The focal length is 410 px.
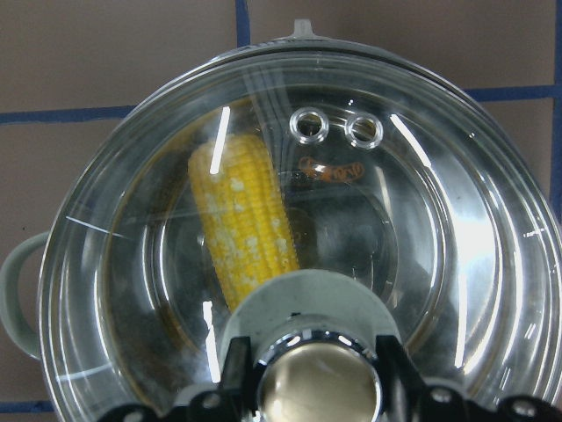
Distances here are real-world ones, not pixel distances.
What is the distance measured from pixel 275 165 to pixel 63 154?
18.8 cm

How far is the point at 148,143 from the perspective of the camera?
197 mm

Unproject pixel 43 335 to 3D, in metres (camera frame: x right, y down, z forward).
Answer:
(-0.112, 0.058, 0.191)

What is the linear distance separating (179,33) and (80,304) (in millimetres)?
209

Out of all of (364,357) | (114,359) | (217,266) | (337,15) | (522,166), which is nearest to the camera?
(364,357)

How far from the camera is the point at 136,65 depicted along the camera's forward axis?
0.308 m

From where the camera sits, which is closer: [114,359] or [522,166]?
[522,166]

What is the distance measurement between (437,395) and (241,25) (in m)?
0.282

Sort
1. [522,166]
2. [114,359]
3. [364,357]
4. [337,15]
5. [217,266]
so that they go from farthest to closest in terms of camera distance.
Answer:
[337,15], [217,266], [114,359], [522,166], [364,357]

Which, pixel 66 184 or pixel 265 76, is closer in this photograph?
pixel 265 76

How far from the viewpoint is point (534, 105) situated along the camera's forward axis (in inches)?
12.25

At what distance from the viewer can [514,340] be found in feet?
0.672

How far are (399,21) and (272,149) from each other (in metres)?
0.161

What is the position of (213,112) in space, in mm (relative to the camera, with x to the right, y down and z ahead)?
(-34, -49, 201)

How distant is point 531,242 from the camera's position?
0.195m

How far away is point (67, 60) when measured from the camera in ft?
1.010

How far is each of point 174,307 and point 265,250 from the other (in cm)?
6.7

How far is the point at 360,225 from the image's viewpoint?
25.8cm

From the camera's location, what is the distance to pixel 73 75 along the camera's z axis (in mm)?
309

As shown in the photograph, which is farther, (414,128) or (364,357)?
(414,128)

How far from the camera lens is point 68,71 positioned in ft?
1.014

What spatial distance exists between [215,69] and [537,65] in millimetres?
260

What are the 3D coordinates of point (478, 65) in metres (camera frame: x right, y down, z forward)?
(0.148, -0.111, 0.308)
